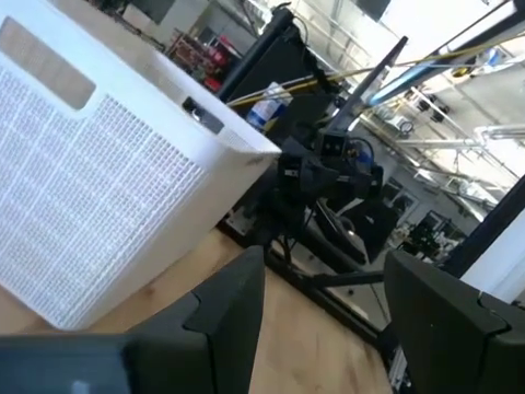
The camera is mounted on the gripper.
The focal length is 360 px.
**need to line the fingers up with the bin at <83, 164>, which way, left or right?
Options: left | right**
left

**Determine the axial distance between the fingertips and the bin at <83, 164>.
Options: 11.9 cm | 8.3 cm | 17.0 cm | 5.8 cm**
17.0 cm

